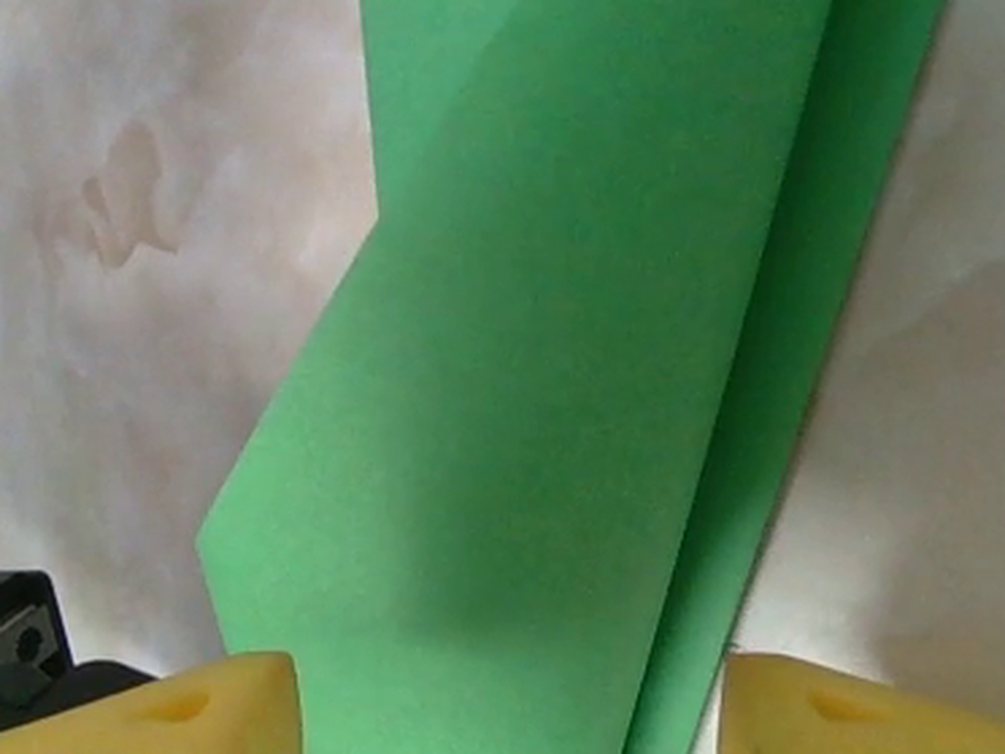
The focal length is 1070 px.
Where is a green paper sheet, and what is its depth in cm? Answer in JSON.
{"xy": [549, 666], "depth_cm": 10.1}
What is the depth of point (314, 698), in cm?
11.1
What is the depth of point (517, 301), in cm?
8.9
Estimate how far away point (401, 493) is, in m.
0.096
